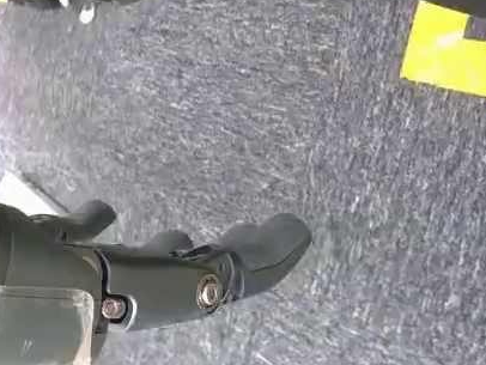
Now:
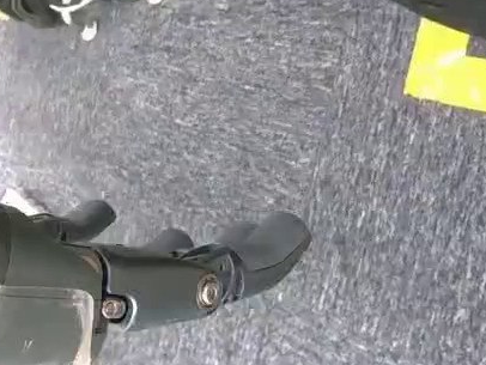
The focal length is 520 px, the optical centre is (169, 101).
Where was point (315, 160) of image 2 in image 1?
[310, 145]
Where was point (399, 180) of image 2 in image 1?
[393, 165]
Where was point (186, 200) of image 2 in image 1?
[181, 184]
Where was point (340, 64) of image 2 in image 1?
[336, 47]
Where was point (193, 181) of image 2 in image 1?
[188, 165]
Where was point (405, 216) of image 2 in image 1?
[398, 201]
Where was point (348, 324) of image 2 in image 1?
[340, 310]
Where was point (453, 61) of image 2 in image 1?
[450, 44]
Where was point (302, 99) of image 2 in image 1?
[297, 83]
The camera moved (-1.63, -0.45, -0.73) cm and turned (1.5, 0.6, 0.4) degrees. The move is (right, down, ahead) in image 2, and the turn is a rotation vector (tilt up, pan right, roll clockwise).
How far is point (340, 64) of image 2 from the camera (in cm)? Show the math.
Same point in image 1: (336, 47)
Lens distortion: small
Corrected for the turn = (336, 47) rotated by (-1.5, -0.6, -0.4) degrees = (329, 60)
Parallax in x = 329 - 340 = -11 px
Pixels from centre = 329 - 169 = 160 px
Depth = (focal length * move right - pixels from centre * move ahead) / parallax = (520 * (-1.63) - 160 * (-0.73)) / (-11) = (-847.6 - (-116.8)) / (-11) = -730.8 / (-11) = 66.4 cm
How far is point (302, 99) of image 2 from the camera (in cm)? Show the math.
Same point in image 1: (297, 83)
Lens distortion: small
Corrected for the turn = (297, 83) rotated by (-1.5, -0.6, -0.4) degrees = (291, 96)
Parallax in x = 291 - 302 = -11 px
Pixels from centre = 291 - 169 = 122 px
Depth = (focal length * move right - pixels from centre * move ahead) / parallax = (520 * (-1.63) - 122 * (-0.73)) / (-11) = (-847.6 - (-89.06)) / (-11) = -758.54 / (-11) = 69.0 cm
